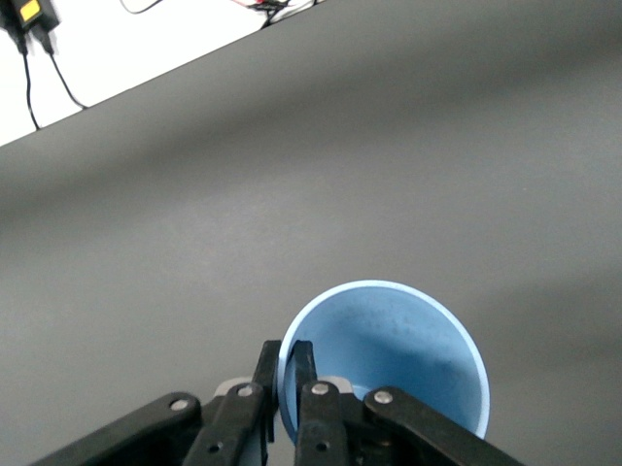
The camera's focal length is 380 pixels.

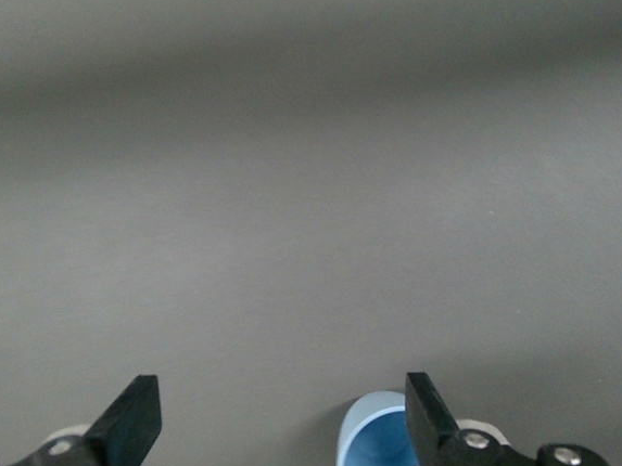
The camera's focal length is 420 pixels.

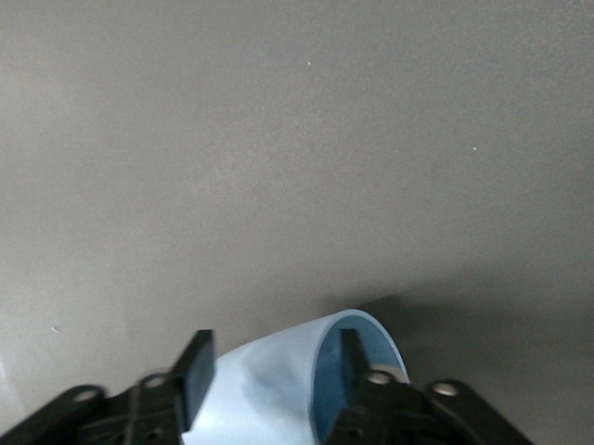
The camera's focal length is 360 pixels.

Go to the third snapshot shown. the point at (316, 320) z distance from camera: 16 centimeters.
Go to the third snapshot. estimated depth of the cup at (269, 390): 14 centimeters.
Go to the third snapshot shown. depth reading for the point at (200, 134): 21 centimeters.
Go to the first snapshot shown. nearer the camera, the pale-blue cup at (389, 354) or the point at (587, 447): The pale-blue cup at (389, 354).
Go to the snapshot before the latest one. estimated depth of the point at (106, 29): 41 centimeters.
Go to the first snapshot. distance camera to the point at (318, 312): 17 centimeters.
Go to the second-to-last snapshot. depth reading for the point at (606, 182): 37 centimeters.
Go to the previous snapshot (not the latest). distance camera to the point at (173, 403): 35 centimeters.
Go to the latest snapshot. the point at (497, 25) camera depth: 13 centimeters.
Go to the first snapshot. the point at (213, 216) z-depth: 54 centimeters.
